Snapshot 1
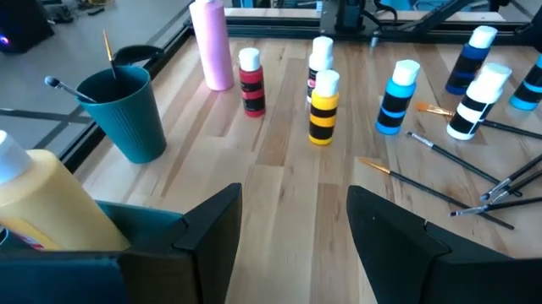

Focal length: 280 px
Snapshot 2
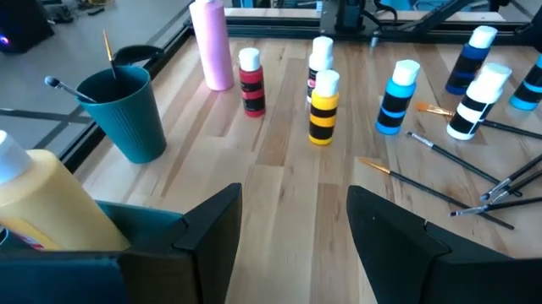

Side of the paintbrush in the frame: right.
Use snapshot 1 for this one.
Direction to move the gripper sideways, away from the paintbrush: left.
